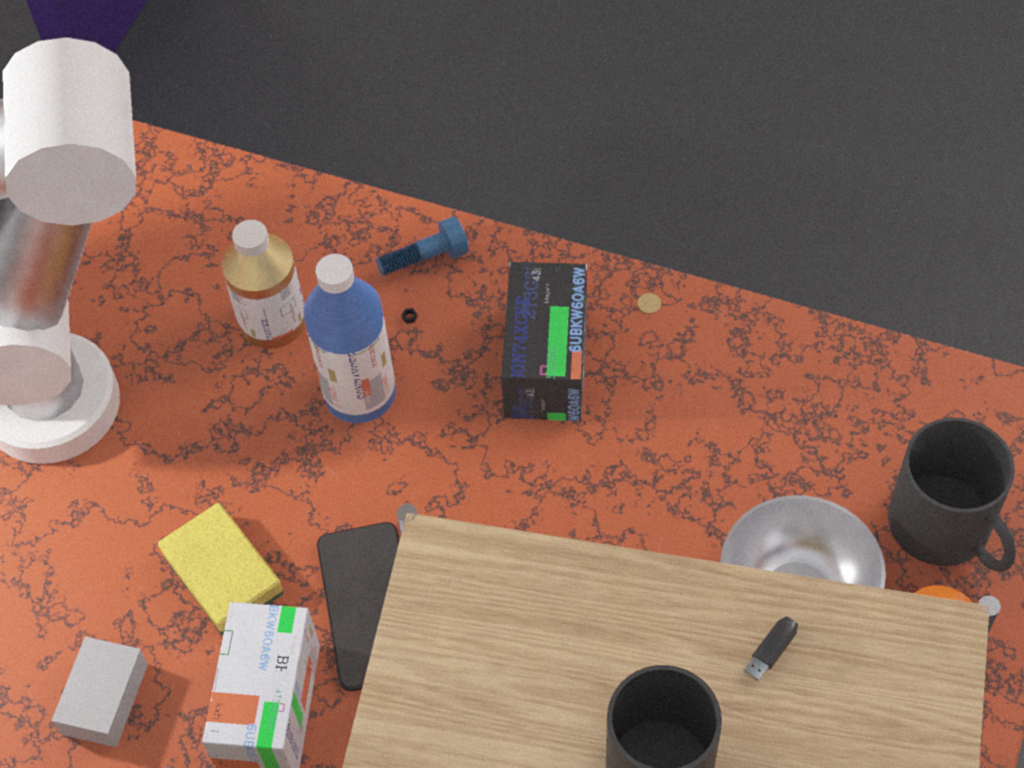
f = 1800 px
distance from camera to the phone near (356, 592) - 1.52 meters
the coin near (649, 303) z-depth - 1.66 meters
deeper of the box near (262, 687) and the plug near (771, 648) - the box
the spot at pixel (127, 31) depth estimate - 2.72 meters
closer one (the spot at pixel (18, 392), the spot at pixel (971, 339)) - the spot at pixel (18, 392)
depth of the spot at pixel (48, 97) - 1.28 meters
